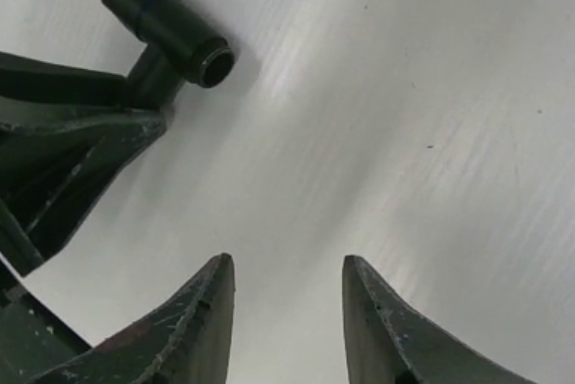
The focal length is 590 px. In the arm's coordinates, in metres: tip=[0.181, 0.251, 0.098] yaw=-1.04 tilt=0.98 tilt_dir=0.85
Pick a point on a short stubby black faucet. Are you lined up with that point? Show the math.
Short stubby black faucet: at (172, 29)
Spot straight below the gripper: (384, 247)
Gap right in the picture: about -0.082 m
Gap up in the picture: about 0.088 m
Picture right, in the arm's axes = (cos(yaw), sin(yaw)) = (cos(-1.04), sin(-1.04)) = (0.506, -0.862)
Picture up, in the arm's axes = (-sin(yaw), cos(yaw)) = (0.862, 0.506)
Move = gap right * picture right + gap up * picture up = -0.082 * (0.506, -0.862) + 0.088 * (0.862, 0.506) = (0.034, 0.115) m
New position = tip + move = (0.181, 0.251) + (0.034, 0.115) = (0.215, 0.366) m
Distance to move = sqrt(0.034^2 + 0.115^2) = 0.120 m
Lined up (within 0.02 m)? 0.120 >= 0.02, so no
